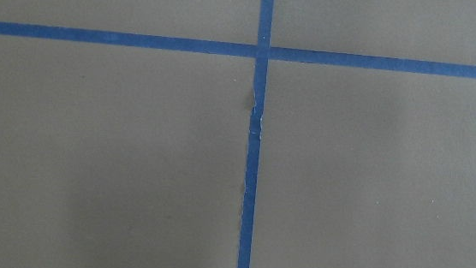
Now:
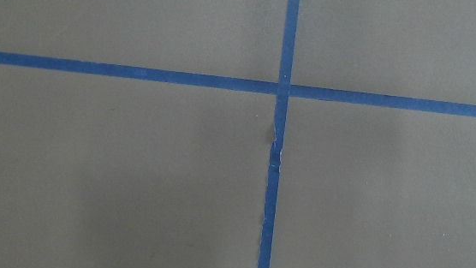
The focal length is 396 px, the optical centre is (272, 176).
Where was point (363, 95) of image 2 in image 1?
[346, 56]
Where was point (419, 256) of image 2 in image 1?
[408, 224]
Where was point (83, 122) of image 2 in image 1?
[52, 90]
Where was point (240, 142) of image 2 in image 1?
[219, 109]
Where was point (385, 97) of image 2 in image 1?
[370, 58]
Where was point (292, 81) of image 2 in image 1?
[271, 43]
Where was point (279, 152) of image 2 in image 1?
[259, 119]
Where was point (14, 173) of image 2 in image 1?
out of view
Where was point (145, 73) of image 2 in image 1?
[116, 37]
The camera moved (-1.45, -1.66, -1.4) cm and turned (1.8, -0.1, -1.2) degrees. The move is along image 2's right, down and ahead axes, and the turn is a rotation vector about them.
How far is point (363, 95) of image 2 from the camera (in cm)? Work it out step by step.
Same point in image 1: (346, 56)
Lens distortion: small
Without the rotation = (346, 56) rotated by (-1.8, 0.1, 1.2) degrees = (348, 71)
Shift in y = 71 - 95 = -24 px
Pixels from centre = 71 - 176 = -105 px
Depth = (focal length × move down - pixels from centre × move ahead) / shift = (396 × (-1.66) - (-105) × (-1.4)) / (-24) = (-657.36 - 147) / (-24) = -804.36 / (-24) = 33.5 cm
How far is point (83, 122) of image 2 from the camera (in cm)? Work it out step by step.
Same point in image 1: (52, 90)
Lens distortion: small
Without the rotation = (52, 90) rotated by (-1.8, 0.1, 1.2) degrees = (56, 98)
Shift in x = 56 - 83 = -27 px
Pixels from centre = 56 - 272 = -216 px
Depth = (focal length × move right - pixels from centre × move ahead) / shift = (396 × (-1.45) - (-216) × (-1.4)) / (-27) = (-574.2 - 302.4) / (-27) = -876.6 / (-27) = 32.5 cm
